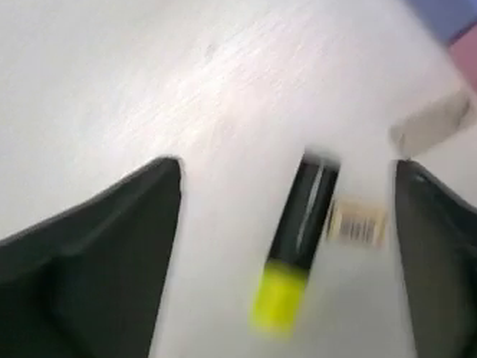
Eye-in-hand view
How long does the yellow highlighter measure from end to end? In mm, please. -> 105
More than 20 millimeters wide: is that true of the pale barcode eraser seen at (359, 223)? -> Yes.
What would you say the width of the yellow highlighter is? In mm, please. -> 25
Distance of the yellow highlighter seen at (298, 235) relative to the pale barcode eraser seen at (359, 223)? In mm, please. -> 37
